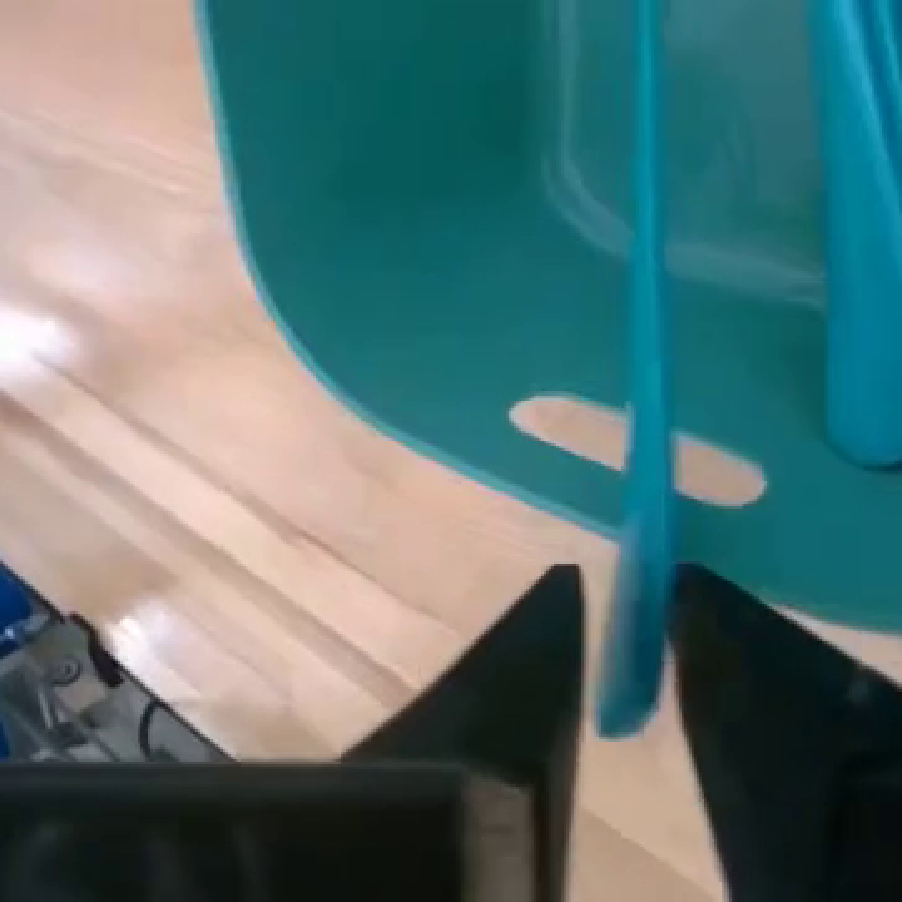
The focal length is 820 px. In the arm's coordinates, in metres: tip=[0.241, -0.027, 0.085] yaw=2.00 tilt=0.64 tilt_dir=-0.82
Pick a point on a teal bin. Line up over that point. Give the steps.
Teal bin: at (427, 116)
Going straight down, the gripper lands at: (772, 434)
Error right in the image ≈ -0.076 m
Error up in the image ≈ 0.047 m
Image right, in the arm's axes = (cos(yaw), sin(yaw)) = (cos(2.00), sin(2.00)) = (-0.416, 0.909)
Image up, in the arm's axes = (-sin(yaw), cos(yaw)) = (-0.909, -0.416)
Move = error right · image right + error up · image up = -0.076 · (-0.416, 0.909) + 0.047 · (-0.909, -0.416) = (-0.011, -0.089) m
Goal = tip + move = (0.241, -0.027) + (-0.011, -0.089) = (0.230, -0.116) m
Length of the move = √((-0.011)² + (-0.089)²) = 0.090 m
Already lined up (within 0.02 m)? 0.090 ≥ 0.02, so no
